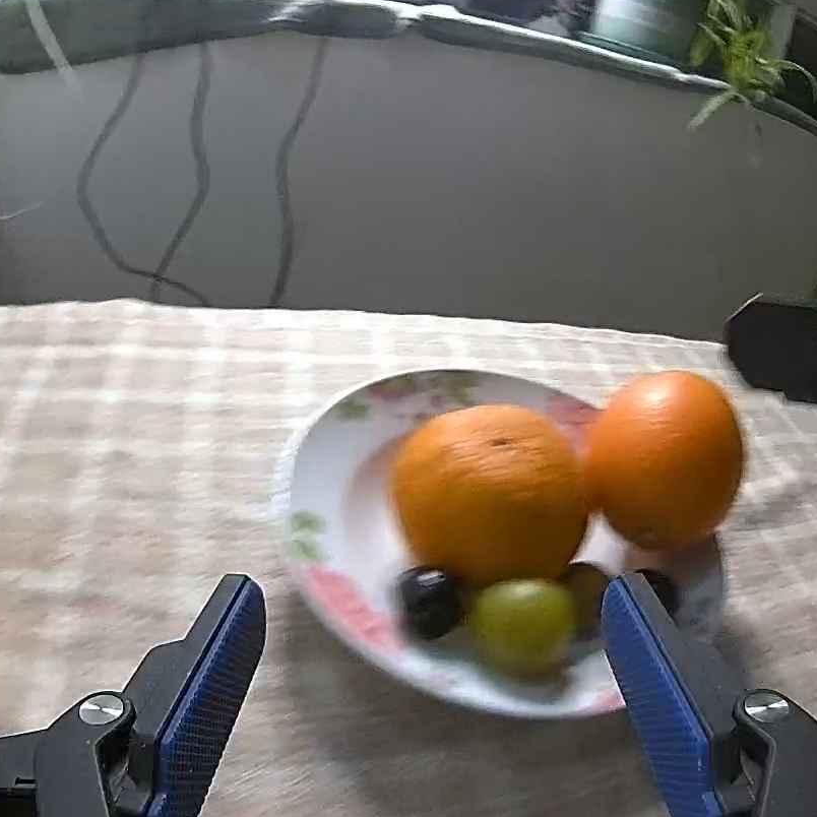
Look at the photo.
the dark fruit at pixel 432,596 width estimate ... 2.1 cm
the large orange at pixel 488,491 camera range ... 20.0 cm
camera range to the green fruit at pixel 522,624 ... 18.2 cm
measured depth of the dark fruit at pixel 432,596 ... 19.4 cm
